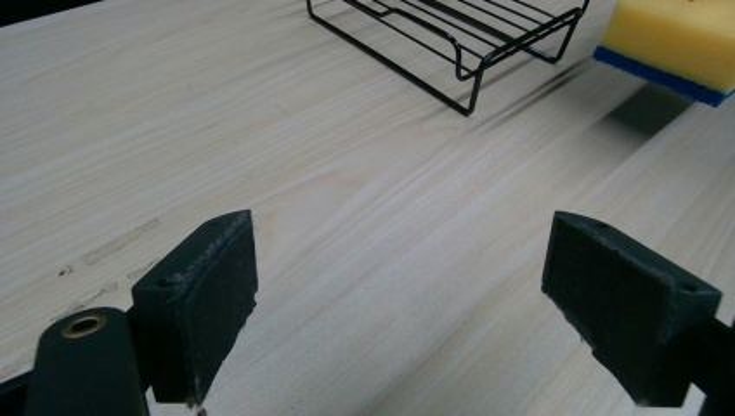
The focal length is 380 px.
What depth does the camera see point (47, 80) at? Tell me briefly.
The z-distance from the camera to point (47, 80) is 0.289 meters.
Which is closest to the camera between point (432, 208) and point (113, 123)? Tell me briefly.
Between point (113, 123) and point (432, 208), the nearer to the camera turns out to be point (432, 208).
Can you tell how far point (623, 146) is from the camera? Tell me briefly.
The camera sees point (623, 146) at a depth of 0.240 meters.
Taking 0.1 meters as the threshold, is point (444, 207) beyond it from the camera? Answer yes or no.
Yes.
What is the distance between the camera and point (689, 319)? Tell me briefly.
Point (689, 319) sits 0.063 meters from the camera.
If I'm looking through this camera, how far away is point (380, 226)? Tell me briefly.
The camera is separated from point (380, 226) by 0.204 meters.
